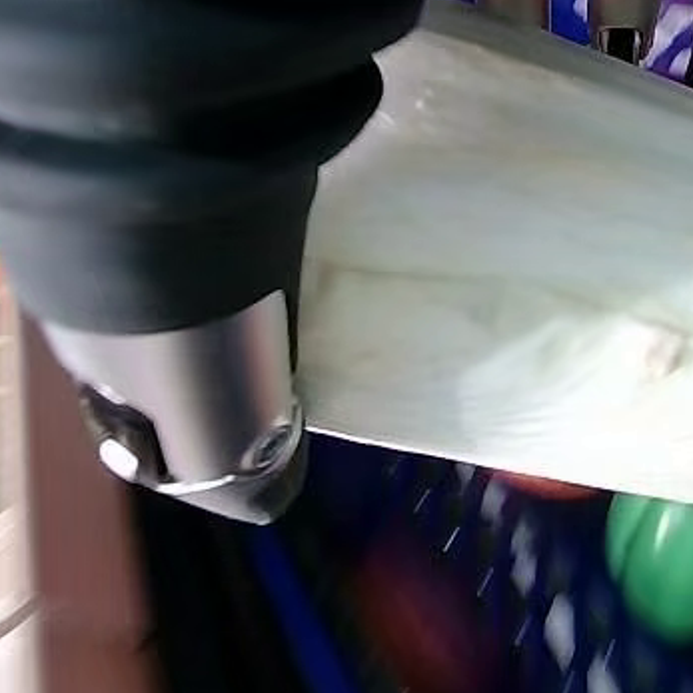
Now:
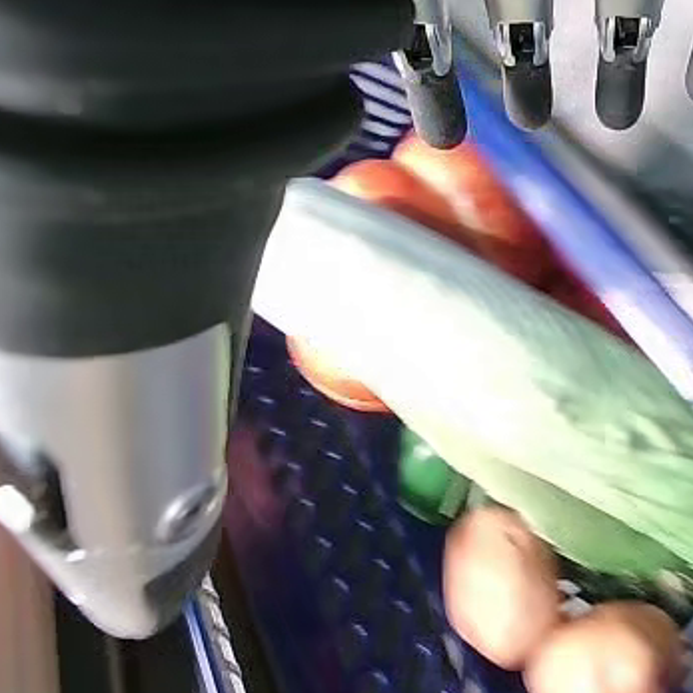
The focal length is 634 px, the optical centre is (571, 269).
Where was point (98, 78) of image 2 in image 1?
on the gripper
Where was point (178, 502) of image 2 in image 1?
on the gripper
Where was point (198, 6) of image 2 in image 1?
on the gripper
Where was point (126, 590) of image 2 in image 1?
on the gripper
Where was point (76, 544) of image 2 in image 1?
on the gripper
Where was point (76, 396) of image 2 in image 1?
on the gripper
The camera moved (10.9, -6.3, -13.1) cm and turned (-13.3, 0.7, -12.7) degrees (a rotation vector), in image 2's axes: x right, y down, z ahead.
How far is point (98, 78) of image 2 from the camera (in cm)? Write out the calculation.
Same point in image 1: it moves with the camera, so can't triangulate
Depth ≈ 4.6 cm
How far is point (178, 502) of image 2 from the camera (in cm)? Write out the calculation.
Same point in image 1: it moves with the camera, so can't triangulate
Depth ≈ 7.3 cm
